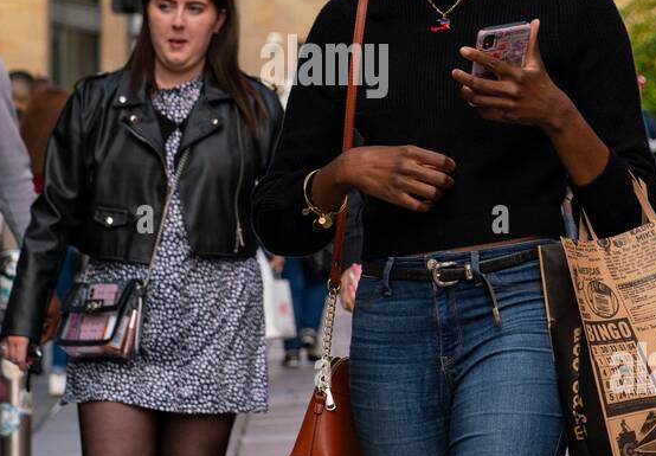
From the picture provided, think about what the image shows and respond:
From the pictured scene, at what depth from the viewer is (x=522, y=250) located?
4.34 meters

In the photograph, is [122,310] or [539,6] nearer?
[539,6]

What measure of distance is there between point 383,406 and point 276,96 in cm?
254

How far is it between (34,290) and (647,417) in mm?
2539

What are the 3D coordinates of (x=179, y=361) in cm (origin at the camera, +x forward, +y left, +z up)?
(628, 36, -33)

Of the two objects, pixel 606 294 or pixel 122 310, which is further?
pixel 122 310

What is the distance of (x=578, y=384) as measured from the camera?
14.1 ft

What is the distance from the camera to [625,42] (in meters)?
4.44

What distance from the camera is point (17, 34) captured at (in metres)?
55.1

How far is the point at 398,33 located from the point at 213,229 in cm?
196

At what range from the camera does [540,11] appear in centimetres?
444

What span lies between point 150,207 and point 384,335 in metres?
2.05

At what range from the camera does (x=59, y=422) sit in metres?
14.0

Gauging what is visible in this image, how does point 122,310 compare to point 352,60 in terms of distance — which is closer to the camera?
point 352,60

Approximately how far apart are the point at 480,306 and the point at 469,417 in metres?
0.19

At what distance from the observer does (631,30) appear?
1415 inches

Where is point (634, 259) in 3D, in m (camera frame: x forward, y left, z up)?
(4.31, -0.51, -0.05)

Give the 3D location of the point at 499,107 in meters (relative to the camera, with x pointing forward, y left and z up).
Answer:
(4.20, -0.28, 0.20)

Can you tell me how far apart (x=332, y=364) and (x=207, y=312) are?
5.65 ft

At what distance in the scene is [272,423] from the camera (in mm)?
13938

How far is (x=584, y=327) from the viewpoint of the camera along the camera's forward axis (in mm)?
4253
